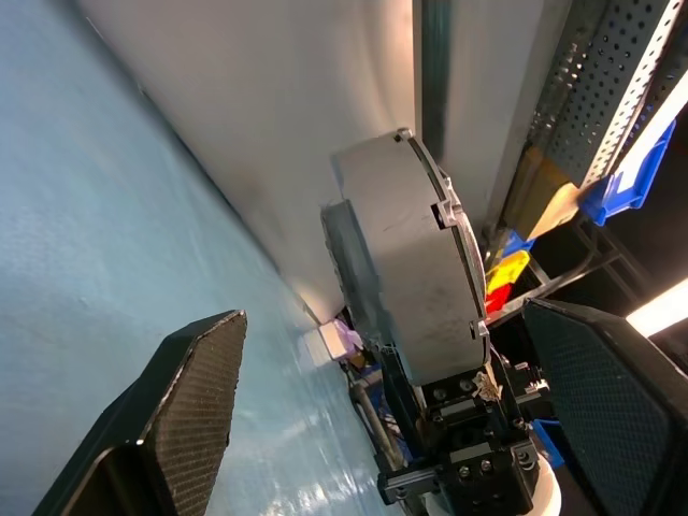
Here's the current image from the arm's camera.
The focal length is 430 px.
the point at column 590, row 323 range from camera (cm)	7.8
the point at column 505, row 390 range from camera (cm)	16.8
the point at column 469, row 439 range from camera (cm)	17.2
the point at column 23, row 413 range from camera (cm)	13.3
the point at column 66, row 257 range from camera (cm)	19.6
